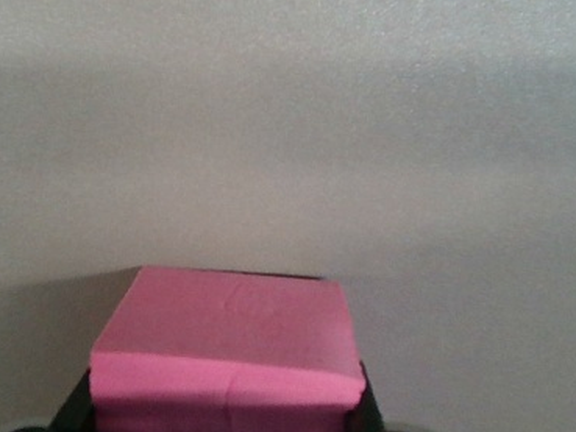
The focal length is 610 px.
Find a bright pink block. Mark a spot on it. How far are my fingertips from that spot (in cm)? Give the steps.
Where the fingertips would meet: at (227, 408), depth ≈ 16.4 cm
Bright pink block: at (227, 379), depth ≈ 12.9 cm
Ahead = object depth − fingertip depth = 12.9 − 16.4 = -3.5 cm
Right of the fingertips ≈ 0.2 cm
Down from the fingertips ≈ -2.0 cm
Distance = √(ahead² + right² + down²) = √((-3.5)² + 0.2² + (-2.0)²) = 4.0 cm
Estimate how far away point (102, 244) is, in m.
0.18
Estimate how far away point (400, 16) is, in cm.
17.3
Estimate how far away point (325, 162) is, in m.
0.18
